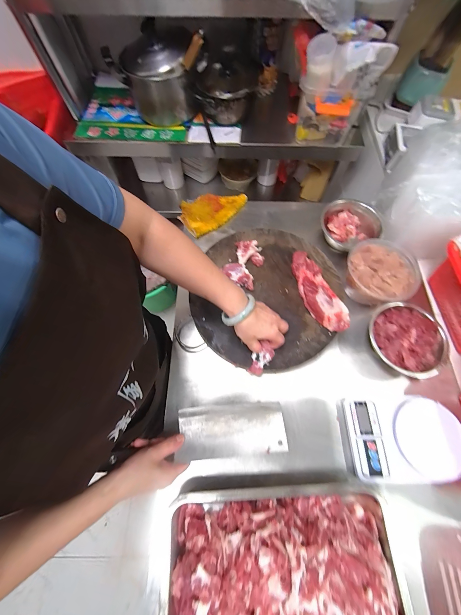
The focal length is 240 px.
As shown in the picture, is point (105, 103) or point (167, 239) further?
point (105, 103)

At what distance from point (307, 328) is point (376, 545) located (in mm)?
339

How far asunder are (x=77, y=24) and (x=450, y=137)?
1.18 metres

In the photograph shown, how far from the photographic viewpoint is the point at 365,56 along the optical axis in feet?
1.64

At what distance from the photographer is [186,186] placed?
1139mm

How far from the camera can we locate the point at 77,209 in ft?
0.70

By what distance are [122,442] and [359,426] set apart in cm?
41.6

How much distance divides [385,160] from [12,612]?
2.10 metres

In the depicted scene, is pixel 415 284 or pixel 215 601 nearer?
pixel 215 601

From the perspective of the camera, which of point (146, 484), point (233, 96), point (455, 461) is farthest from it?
point (233, 96)

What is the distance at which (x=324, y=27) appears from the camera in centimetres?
52.5

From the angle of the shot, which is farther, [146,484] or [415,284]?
[415,284]

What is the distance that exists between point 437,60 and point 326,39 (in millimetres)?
364

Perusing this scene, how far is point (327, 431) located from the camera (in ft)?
1.53

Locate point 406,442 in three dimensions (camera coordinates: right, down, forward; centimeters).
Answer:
(31.7, 24.3, 42.5)

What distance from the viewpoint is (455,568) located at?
0.40m

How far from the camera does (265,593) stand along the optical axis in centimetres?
30.0

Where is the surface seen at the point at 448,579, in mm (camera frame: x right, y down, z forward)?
(366, 456, 397)

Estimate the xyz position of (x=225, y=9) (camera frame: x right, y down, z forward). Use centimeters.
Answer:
(-1.1, -65.7, 52.1)

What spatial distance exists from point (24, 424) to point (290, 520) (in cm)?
38.2

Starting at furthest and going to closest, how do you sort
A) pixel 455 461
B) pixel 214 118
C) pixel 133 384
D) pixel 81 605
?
pixel 81 605, pixel 214 118, pixel 455 461, pixel 133 384

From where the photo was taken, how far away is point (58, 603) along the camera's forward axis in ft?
3.16

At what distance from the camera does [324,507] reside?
1.269ft
